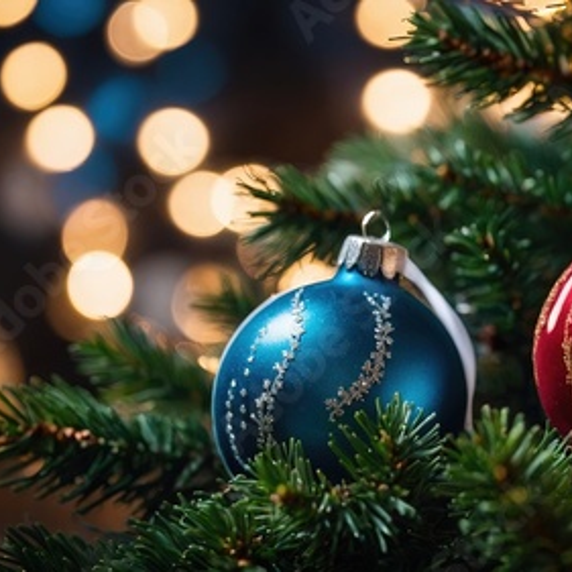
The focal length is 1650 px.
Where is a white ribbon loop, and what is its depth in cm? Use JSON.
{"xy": [452, 330], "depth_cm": 47.6}
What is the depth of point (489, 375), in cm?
52.6
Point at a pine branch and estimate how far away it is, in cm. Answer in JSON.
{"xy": [88, 446], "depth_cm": 47.9}
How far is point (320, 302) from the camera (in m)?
0.45
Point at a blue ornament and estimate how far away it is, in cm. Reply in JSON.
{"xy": [334, 361], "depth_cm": 44.1}
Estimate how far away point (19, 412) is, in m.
0.47
